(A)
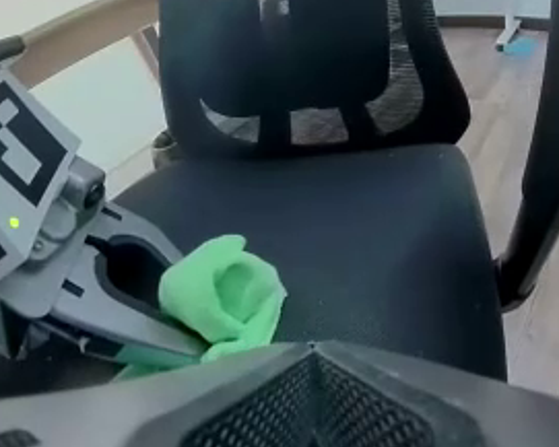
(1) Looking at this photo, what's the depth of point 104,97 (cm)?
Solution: 143.7cm
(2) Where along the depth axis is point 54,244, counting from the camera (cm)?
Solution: 15.5cm
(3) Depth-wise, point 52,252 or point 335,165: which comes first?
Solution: point 52,252
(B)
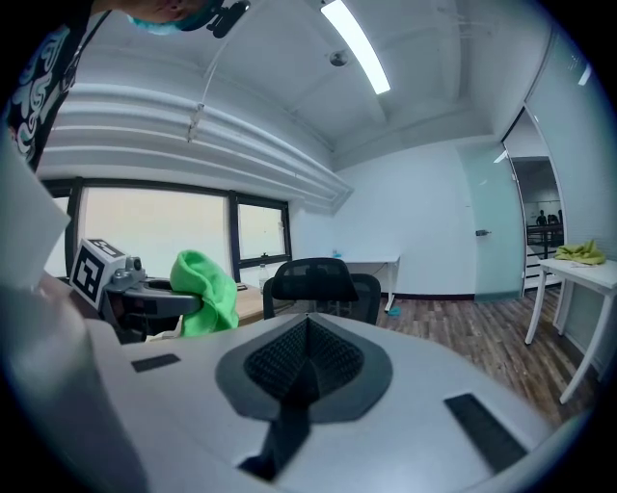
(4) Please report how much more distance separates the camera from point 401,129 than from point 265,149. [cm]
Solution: 77.8cm
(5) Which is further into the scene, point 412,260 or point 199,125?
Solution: point 412,260
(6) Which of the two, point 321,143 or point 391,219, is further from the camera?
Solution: point 321,143
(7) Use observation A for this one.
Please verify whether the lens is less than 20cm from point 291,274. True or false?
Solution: false
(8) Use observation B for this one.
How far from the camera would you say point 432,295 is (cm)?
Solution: 185.7cm
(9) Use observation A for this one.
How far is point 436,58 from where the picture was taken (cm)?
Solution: 31.4cm
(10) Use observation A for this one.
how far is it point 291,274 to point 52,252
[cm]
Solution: 17.7cm
